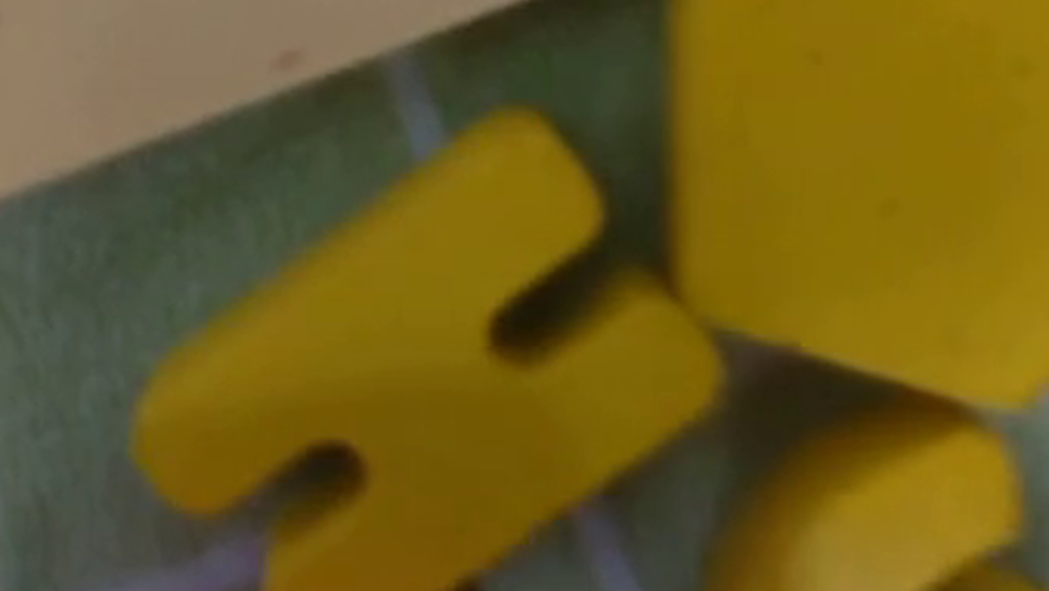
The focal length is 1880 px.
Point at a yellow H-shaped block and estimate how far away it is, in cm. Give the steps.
Location: (375, 354)
Endpoints: (314, 254), (525, 536)
Size in the image = √((525 − 314)² + (536 − 254)²) = 352 px
Real size ≈ 2.3 cm
Distance from the camera = focal length × real size / size in the image = 1880 × 2.3 / 352 = 12.3 cm
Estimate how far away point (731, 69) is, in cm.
11.5
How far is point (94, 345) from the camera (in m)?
0.132
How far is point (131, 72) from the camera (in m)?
0.120
